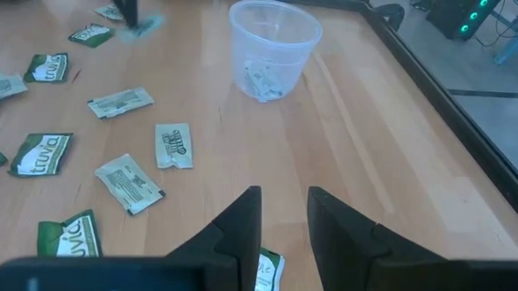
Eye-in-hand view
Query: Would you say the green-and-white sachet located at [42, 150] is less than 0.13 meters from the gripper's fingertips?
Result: no
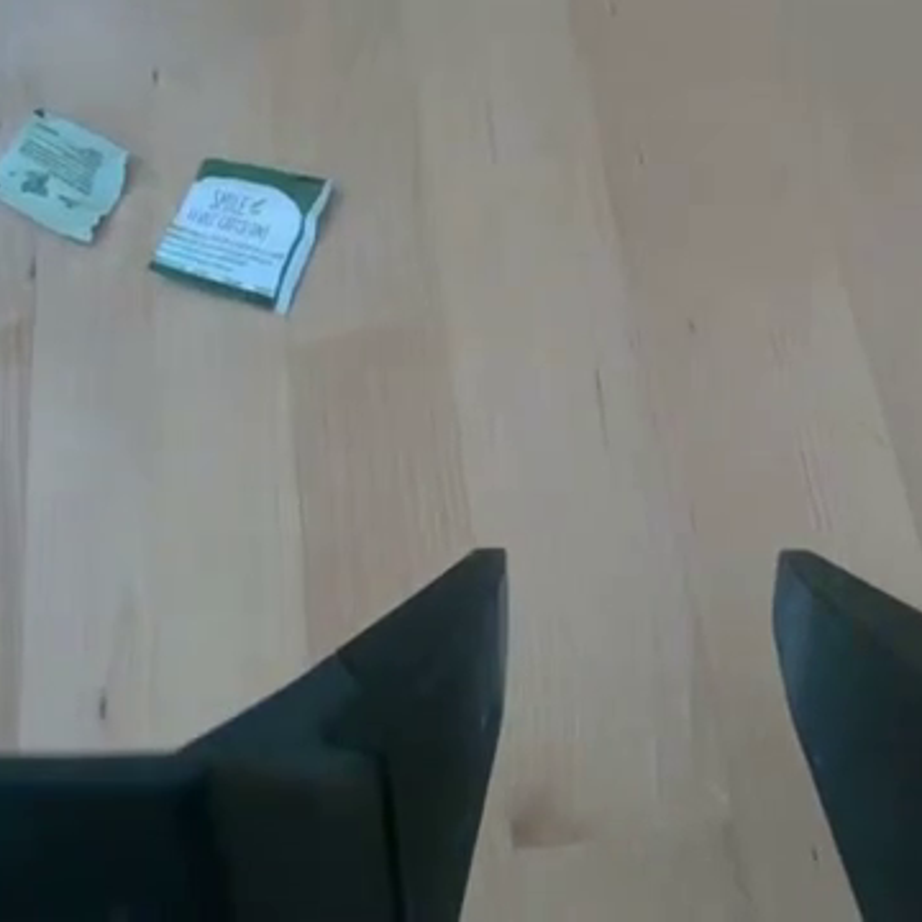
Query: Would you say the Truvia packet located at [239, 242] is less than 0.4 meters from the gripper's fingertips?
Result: yes
